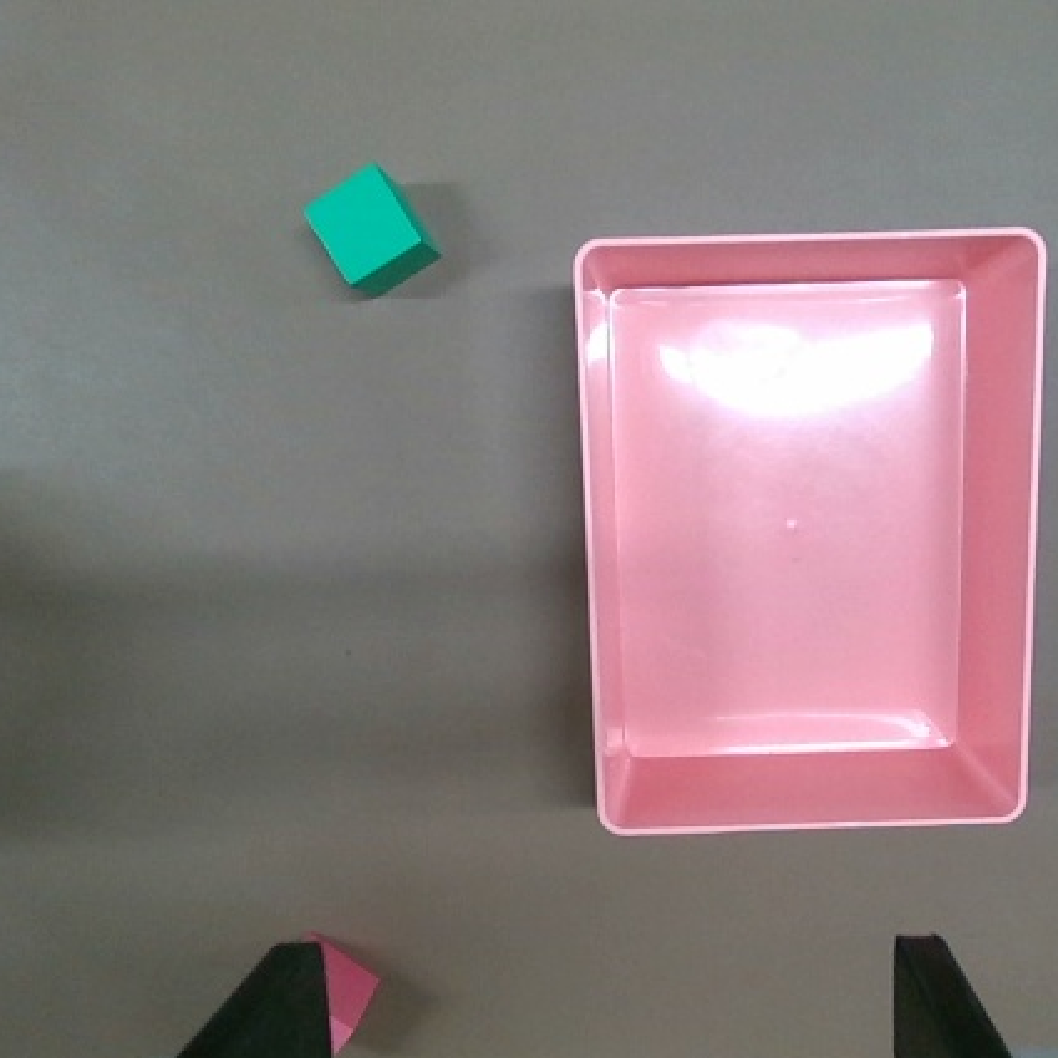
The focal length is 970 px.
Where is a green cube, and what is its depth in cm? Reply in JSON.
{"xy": [372, 230], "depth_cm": 53.3}
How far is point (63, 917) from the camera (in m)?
0.660
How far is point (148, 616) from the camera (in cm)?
62.0
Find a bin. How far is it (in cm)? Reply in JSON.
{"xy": [1019, 524], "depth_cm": 52.6}
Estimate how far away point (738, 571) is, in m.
0.615
